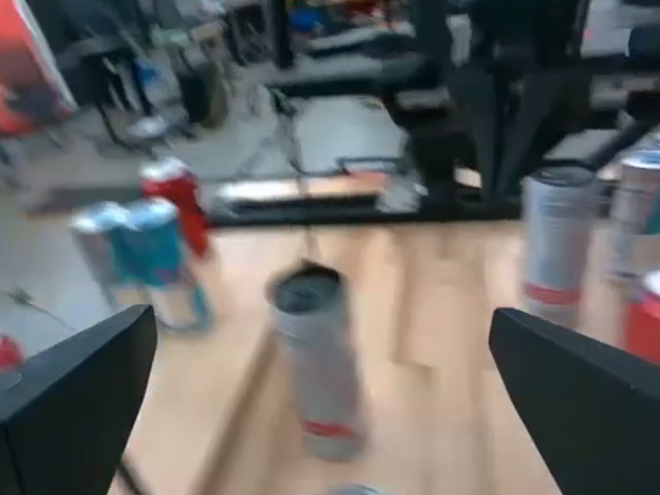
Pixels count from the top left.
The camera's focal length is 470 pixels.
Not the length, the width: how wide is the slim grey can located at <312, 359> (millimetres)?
48
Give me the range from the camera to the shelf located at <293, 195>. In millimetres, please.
815
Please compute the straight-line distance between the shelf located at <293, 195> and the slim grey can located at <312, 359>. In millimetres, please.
518
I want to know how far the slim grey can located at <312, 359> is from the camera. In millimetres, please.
325
